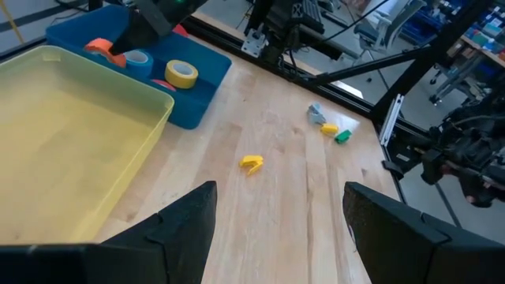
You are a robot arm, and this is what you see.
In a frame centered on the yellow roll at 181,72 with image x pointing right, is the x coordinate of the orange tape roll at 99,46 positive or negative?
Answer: Negative.
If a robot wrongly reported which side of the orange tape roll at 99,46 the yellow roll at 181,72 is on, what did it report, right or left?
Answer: Left.
